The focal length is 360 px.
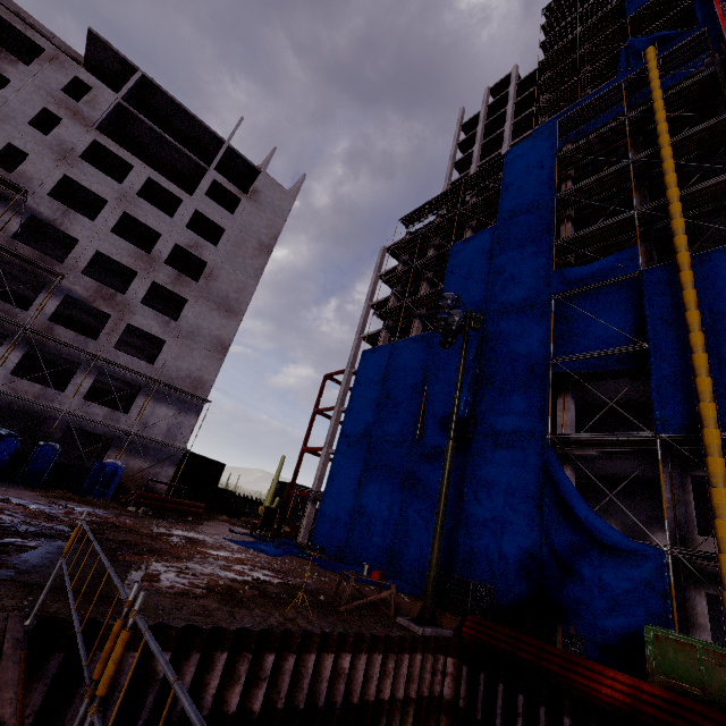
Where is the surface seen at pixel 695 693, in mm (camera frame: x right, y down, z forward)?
(7954, 7900, 8672)

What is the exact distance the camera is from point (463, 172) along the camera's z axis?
159 ft

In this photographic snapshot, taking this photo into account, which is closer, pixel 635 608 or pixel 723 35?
pixel 635 608

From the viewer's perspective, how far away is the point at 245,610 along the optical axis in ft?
26.1

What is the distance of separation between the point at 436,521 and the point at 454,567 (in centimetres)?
715

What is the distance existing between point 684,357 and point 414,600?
14823mm

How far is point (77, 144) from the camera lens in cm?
2692

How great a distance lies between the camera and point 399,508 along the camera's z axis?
21109mm

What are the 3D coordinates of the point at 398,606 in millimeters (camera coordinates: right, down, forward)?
(1311, 8929, 13320)

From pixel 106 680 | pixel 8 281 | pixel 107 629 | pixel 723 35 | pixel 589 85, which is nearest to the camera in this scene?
pixel 106 680

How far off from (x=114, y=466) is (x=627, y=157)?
3886 centimetres

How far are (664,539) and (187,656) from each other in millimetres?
20197

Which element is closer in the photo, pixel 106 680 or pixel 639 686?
pixel 106 680

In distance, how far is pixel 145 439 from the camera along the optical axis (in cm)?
2517

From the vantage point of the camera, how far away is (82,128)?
27.3m

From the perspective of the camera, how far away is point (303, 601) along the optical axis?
33.2 ft

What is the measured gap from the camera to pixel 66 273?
25.2 metres

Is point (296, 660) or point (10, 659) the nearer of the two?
point (10, 659)

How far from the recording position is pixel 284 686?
23.0 feet

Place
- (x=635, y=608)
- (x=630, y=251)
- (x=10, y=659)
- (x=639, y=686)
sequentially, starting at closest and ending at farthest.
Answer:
(x=10, y=659)
(x=639, y=686)
(x=635, y=608)
(x=630, y=251)

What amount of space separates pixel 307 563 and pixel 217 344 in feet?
65.4

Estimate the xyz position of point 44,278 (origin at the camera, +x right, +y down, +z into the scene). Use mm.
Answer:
(-21380, -5678, 24391)

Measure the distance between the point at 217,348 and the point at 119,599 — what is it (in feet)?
87.5
